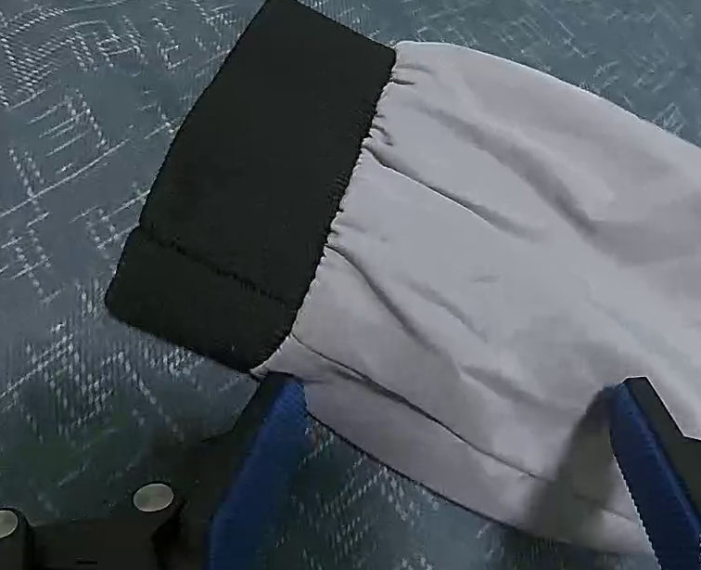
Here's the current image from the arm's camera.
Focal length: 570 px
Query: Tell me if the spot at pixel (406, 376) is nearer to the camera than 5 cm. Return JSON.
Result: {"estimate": false}
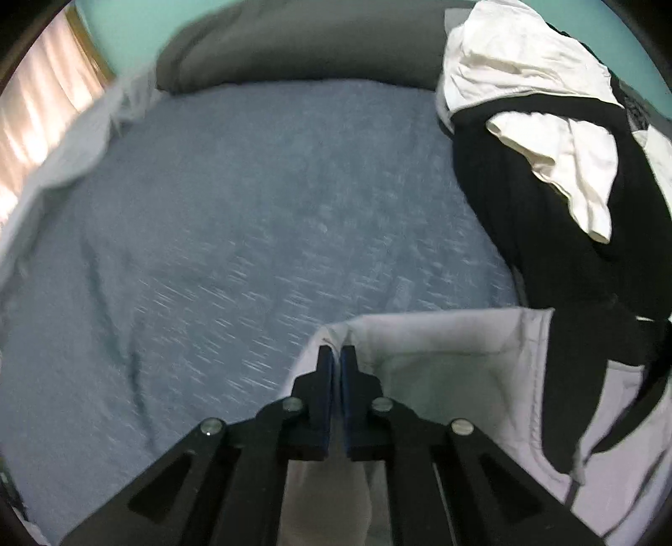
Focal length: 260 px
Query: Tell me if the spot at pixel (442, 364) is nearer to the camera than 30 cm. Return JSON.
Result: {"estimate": true}
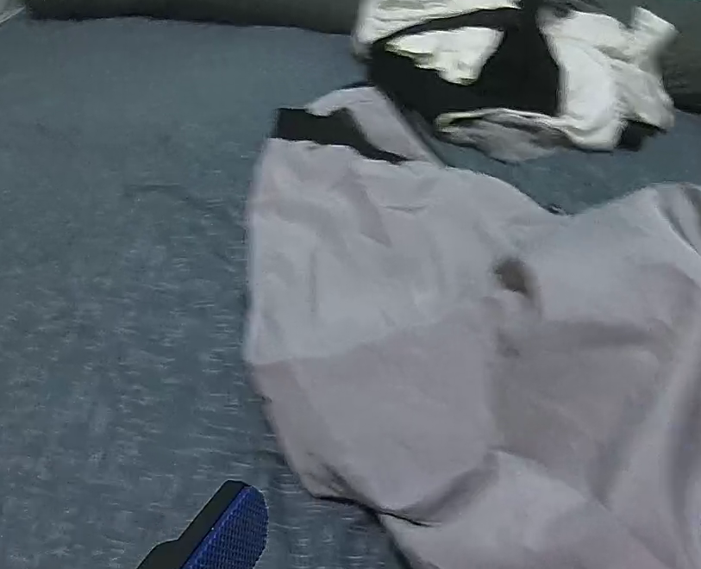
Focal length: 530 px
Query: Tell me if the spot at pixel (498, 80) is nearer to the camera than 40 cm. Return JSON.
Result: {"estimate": false}
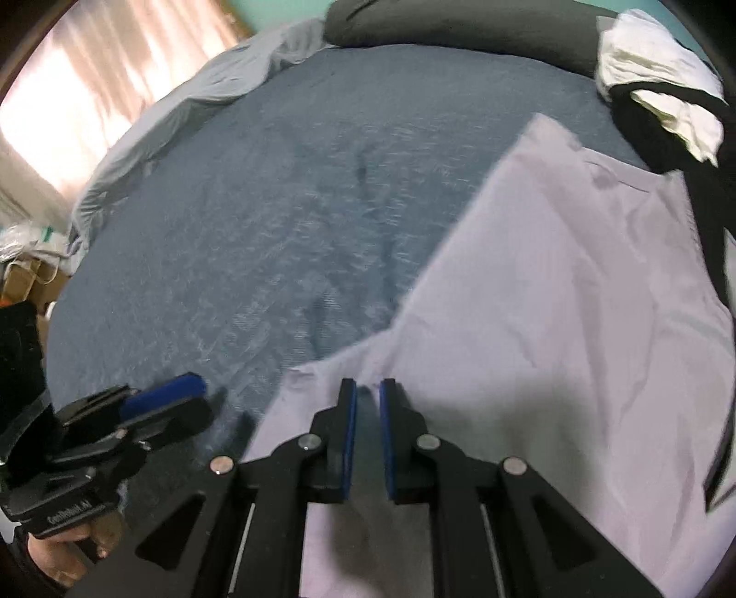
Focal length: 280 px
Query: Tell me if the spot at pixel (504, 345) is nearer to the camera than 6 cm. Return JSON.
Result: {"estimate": false}
